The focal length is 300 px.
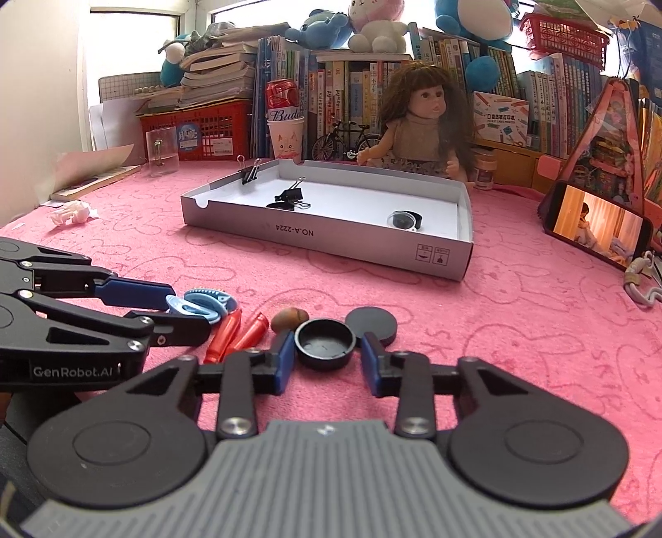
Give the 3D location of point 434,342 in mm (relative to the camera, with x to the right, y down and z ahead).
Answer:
(69, 50, 184)

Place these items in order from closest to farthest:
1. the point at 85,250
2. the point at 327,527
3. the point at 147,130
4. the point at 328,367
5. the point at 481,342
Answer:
the point at 327,527 < the point at 328,367 < the point at 481,342 < the point at 85,250 < the point at 147,130

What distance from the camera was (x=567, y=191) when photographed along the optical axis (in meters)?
0.326

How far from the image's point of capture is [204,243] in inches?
11.71

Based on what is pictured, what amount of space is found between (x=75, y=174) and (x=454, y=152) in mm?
811

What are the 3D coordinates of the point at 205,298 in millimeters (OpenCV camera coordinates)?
(-79, 23, 191)

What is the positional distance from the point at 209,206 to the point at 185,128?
1.872ft

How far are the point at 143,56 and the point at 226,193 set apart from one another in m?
0.776

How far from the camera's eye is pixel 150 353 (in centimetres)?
16.8

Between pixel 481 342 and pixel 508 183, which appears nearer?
pixel 481 342

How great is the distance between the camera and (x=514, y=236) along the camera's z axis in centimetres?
33.4

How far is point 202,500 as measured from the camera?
0.035 m

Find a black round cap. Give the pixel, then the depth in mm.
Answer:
(326, 342), 157 mm

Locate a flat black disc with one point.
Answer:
[371,324]

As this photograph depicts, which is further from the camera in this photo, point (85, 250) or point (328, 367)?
point (85, 250)

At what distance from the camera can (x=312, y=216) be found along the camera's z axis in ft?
0.869

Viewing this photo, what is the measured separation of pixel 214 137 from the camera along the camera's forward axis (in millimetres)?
697

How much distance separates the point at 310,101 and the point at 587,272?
632 mm

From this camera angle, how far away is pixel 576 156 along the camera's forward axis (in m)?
0.308
